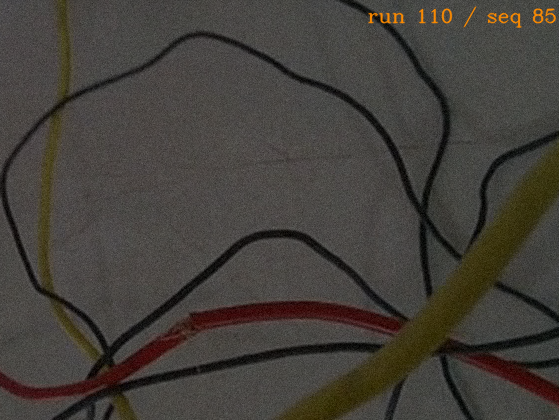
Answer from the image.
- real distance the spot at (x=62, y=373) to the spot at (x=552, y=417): 16 cm
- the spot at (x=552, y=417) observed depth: 19 cm
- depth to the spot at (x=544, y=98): 20 cm
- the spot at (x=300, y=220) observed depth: 23 cm
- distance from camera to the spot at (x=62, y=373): 26 cm
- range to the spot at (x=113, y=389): 25 cm
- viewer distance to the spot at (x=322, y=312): 22 cm
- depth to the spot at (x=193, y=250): 24 cm
